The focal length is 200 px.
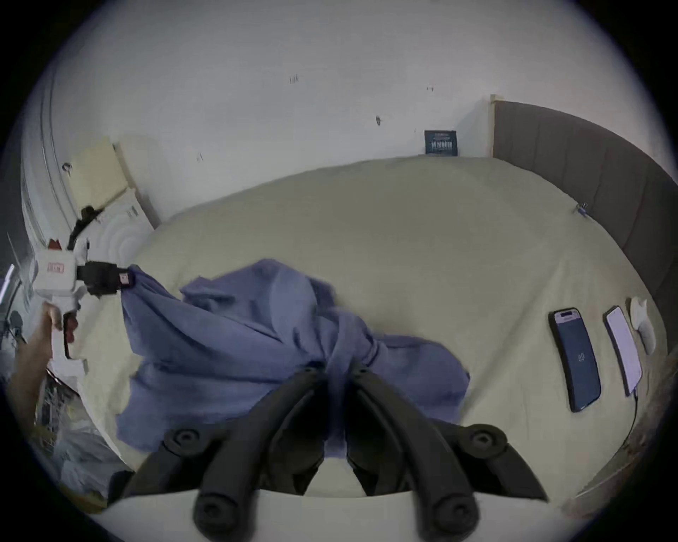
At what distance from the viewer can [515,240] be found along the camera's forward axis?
283 millimetres

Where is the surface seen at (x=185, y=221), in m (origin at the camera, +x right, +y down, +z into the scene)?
(-0.787, -0.256, 0.817)

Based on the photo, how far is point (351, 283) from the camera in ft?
0.99

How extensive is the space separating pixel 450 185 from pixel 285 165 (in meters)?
0.80

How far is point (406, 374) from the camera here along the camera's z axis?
6.57 inches

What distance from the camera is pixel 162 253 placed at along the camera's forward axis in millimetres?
595

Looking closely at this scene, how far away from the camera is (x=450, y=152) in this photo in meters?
0.82

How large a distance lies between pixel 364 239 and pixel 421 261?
0.12 metres

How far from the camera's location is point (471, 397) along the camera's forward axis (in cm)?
15.3

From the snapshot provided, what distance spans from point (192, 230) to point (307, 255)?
62.2 cm

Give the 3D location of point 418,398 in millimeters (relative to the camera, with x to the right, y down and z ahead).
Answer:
(72, 115, 148)

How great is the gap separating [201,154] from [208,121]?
20.2cm

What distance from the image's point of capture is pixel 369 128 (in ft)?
2.59

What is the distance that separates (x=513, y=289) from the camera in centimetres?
22.2

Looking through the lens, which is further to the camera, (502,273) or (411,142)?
(411,142)

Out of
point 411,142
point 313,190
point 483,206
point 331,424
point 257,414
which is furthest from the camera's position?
point 411,142

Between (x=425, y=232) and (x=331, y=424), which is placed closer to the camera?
(x=331, y=424)

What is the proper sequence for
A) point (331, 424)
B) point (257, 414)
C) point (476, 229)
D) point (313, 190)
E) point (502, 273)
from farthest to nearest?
point (313, 190)
point (476, 229)
point (502, 273)
point (331, 424)
point (257, 414)

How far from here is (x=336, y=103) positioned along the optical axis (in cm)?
70.9

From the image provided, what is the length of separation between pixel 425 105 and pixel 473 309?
0.98 meters

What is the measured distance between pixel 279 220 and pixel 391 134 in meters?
0.73

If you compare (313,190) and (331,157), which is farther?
(331,157)

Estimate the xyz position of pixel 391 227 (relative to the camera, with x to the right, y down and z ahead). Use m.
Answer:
(0.104, -0.089, 0.386)
